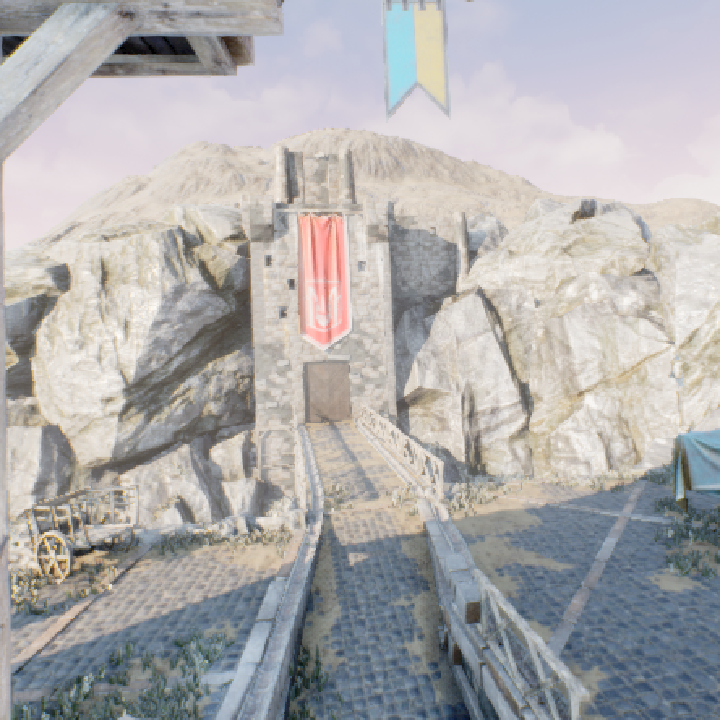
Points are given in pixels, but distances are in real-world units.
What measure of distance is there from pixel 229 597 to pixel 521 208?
240 feet

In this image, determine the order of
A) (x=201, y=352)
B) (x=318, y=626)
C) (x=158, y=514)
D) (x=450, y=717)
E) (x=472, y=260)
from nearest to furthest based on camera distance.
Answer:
(x=450, y=717) → (x=318, y=626) → (x=158, y=514) → (x=201, y=352) → (x=472, y=260)

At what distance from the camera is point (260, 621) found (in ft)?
34.3

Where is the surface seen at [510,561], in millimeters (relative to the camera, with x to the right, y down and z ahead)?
(3573, 4675, 12249)

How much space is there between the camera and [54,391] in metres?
33.4

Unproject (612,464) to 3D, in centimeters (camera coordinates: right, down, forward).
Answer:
(1354, 551, 2691)

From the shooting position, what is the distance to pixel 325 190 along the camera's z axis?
39249mm

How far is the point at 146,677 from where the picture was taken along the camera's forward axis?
9.33 meters

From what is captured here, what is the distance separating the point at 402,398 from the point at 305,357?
7141mm

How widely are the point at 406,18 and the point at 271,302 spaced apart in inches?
1273

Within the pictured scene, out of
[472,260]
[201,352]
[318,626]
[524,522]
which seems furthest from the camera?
[472,260]

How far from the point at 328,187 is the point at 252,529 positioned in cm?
2976

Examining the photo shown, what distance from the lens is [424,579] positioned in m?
13.1

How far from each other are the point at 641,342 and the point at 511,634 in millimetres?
23299

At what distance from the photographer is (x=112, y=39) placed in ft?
7.18

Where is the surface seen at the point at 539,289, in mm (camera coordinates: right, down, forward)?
(12752, -5056, 35197)

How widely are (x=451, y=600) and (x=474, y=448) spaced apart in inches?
914

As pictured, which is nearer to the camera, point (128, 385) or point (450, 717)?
point (450, 717)

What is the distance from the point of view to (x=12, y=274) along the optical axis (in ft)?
115

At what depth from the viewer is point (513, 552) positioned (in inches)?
502

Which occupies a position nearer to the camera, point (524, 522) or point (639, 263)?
point (524, 522)

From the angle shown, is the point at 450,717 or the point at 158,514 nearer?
the point at 450,717

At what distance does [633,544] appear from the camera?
12587 millimetres
